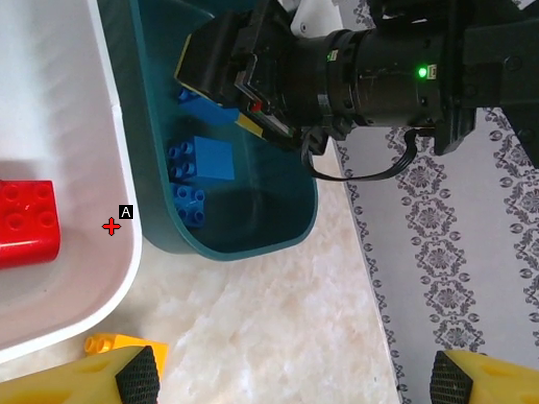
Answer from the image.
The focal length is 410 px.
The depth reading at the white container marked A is 23.9 centimetres.
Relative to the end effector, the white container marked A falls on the left.
